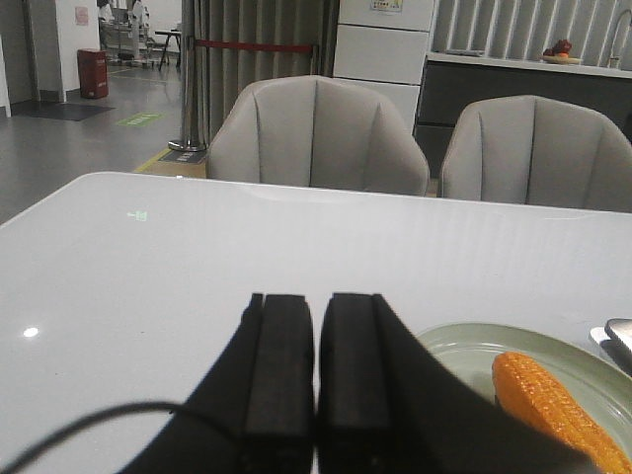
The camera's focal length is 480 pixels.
Ranking point (487, 306) and point (486, 120) by distance from the camera, which comes out farther?
Answer: point (486, 120)
Where along the depth axis is point (339, 180), counting from the camera?
Answer: 1170 mm
Find the distance between point (549, 117) and the camera.
Answer: 1189 mm
Looking at this photo, what's the depth of point (170, 357)?
Answer: 415 mm
What is the Euclidean distance between point (170, 357) and point (549, 117)?
Answer: 1099 mm
Point (357, 315): less than 70 mm from camera?
Answer: no
How far off is point (596, 122) from whoever took this picture?
Answer: 1158 mm
dist point (596, 122) to point (357, 315)?
Answer: 1262 mm
